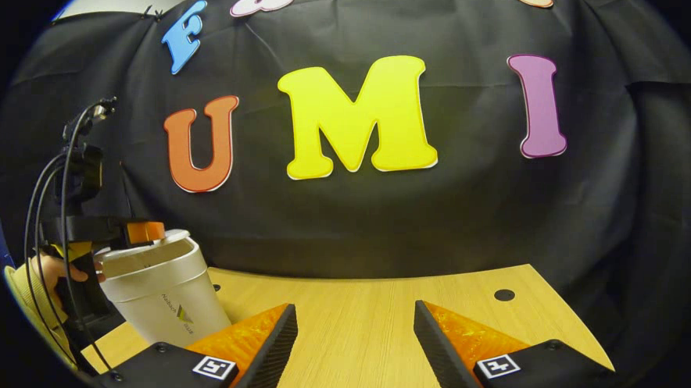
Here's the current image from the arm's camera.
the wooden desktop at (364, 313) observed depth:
53.1 cm
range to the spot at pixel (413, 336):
42.2 cm
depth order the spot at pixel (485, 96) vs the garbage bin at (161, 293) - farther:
the spot at pixel (485, 96)
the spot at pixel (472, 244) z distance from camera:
60.0 cm
